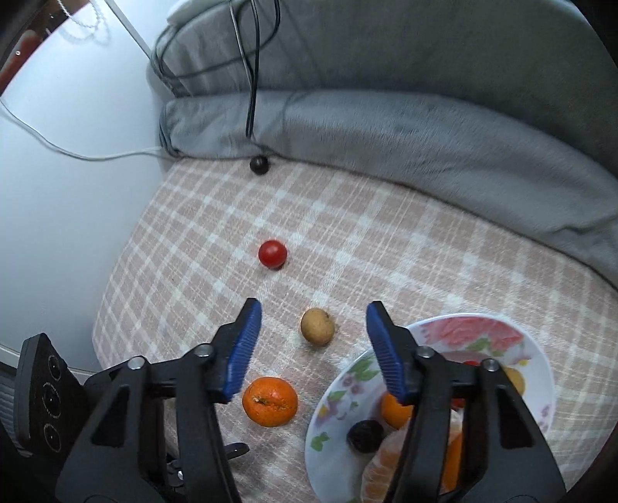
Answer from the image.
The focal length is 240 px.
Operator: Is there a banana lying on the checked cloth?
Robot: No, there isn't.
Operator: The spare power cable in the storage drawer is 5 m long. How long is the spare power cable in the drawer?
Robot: The spare power cable is 5 m long.
Operator: The spot at (x=143, y=312) or the small brown fruit at (x=317, y=325): which one is farther away from the camera?
Robot: the spot at (x=143, y=312)
Operator: Farther one, the spot at (x=303, y=48) or the spot at (x=245, y=335)?
Robot: the spot at (x=303, y=48)
Operator: 0.42 m: is the spot at (x=445, y=223) farther than that from the camera?
Robot: no
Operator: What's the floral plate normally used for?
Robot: Serving or holding food
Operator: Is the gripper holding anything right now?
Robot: No, the gripper is open and isn't holding anything.
Operator: Compute the depth of the spot at (x=278, y=93) in camera coordinates. Report lengths in meters.
Robot: 0.225 m
